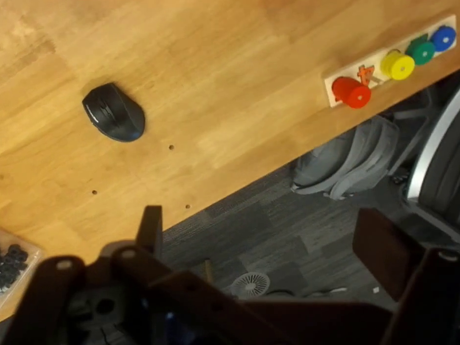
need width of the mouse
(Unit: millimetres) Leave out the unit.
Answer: 67
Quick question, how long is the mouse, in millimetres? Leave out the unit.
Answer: 101
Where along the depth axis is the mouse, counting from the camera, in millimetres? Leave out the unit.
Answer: 535
